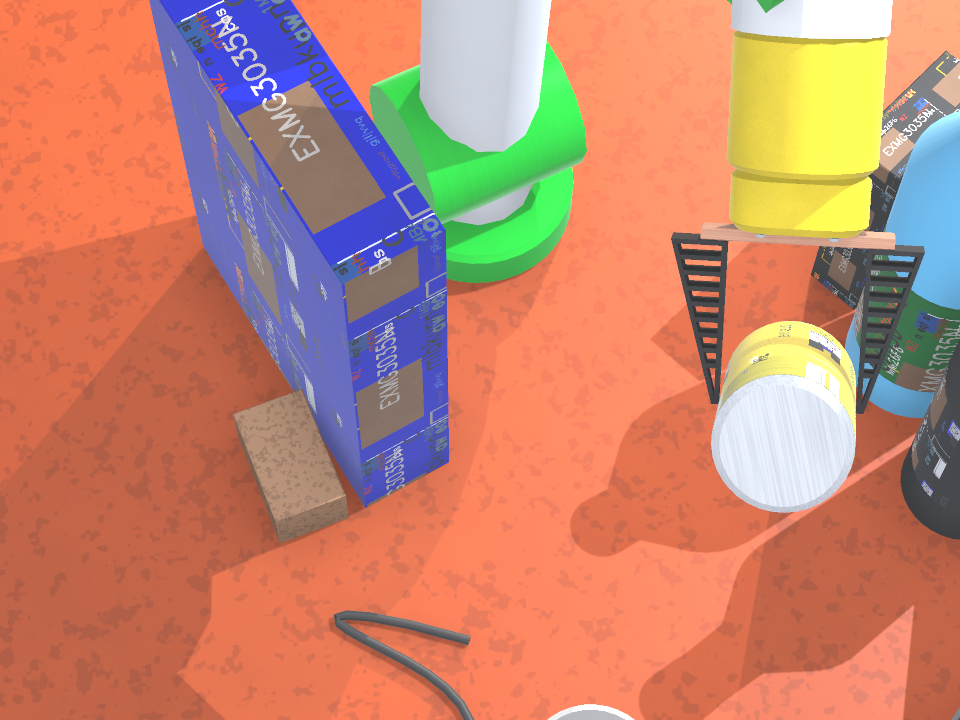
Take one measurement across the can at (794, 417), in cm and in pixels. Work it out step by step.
Actual span: about 6.4 cm
Opposite edges: (715, 417), (855, 417)
Apparent span = 855 - 715 = 140 px
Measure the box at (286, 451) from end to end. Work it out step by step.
Actual span: about 8.4 cm
Opposite edges: (267, 402), (316, 529)
Apparent span = sqrt((316 - 267)^2 + (529 - 402)^2) = 136 px
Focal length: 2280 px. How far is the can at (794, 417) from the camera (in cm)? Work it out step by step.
Depth = focal length * actual span / apparent span = 2280 * 6.4 / 140 = 104.2 cm
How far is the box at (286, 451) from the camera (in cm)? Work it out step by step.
Depth = focal length * actual span / apparent span = 2280 * 8.4 / 136 = 140.8 cm
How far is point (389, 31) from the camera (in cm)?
157.4
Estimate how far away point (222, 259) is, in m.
1.455
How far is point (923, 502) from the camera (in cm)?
140.1
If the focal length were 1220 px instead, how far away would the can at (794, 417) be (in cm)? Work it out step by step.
Depth = focal length * actual span / apparent span = 1220 * 6.4 / 140 = 55.8 cm
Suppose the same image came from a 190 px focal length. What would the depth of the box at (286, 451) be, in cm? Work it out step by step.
Depth = focal length * actual span / apparent span = 190 * 8.4 / 136 = 11.7 cm
